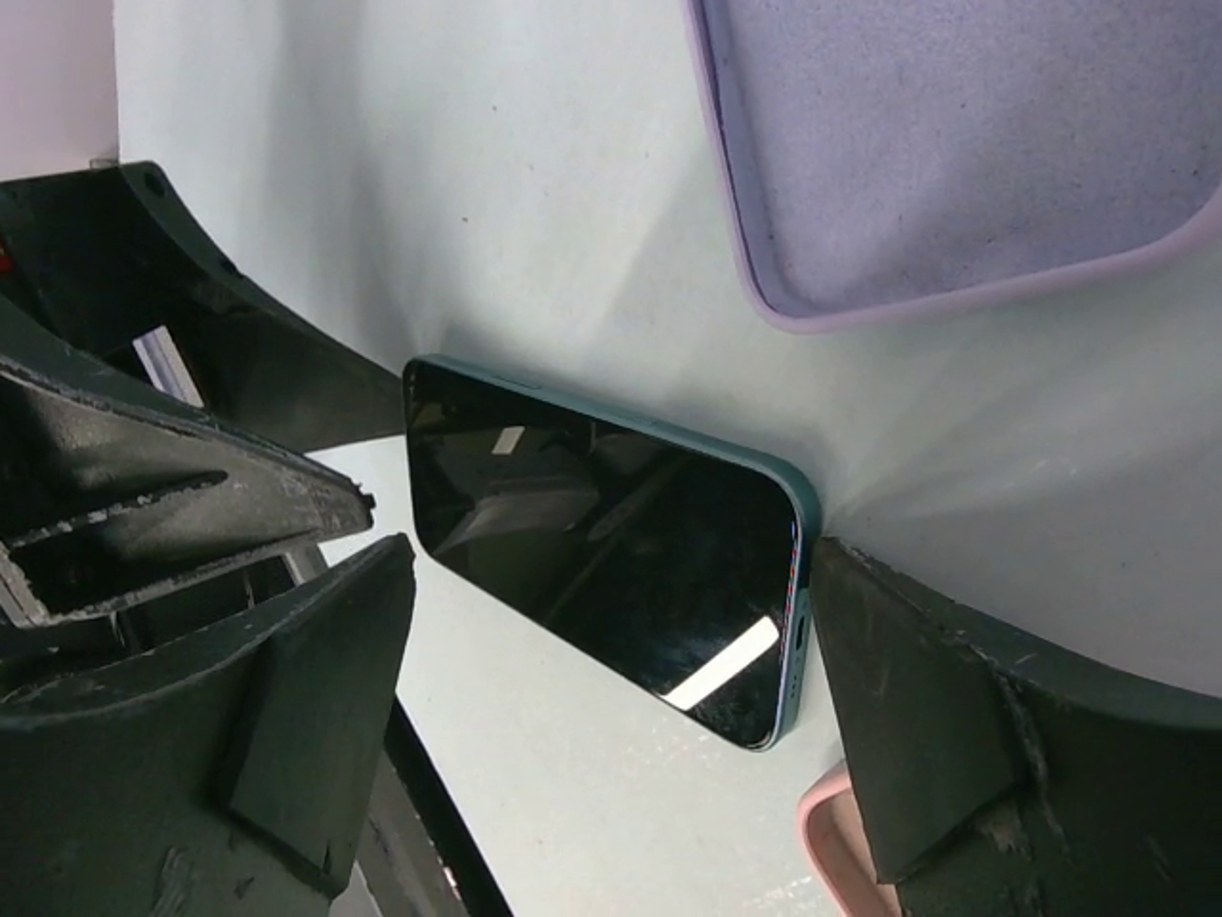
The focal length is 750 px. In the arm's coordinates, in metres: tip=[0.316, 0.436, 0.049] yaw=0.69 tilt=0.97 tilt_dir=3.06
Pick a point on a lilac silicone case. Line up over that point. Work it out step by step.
Lilac silicone case: pixel (936, 153)
Where the gripper would land: (701, 495)
Gap right in the picture ≈ 0.045 m
Gap up in the picture ≈ 0.068 m
Picture right, in the arm's axes = (cos(yaw), sin(yaw)) = (cos(0.69), sin(0.69)) = (0.771, 0.637)
Picture up, in the arm's axes = (-sin(yaw), cos(yaw)) = (-0.637, 0.771)
Move = gap right × picture right + gap up × picture up = 0.045 × (0.771, 0.637) + 0.068 × (-0.637, 0.771) = (-0.009, 0.081) m
New position = tip + move = (0.316, 0.436) + (-0.009, 0.081) = (0.307, 0.517) m
Distance to move = √((-0.009)² + 0.081²) = 0.081 m
Lined up before moving (within 0.02 m)? 0.081 ≥ 0.02, so no
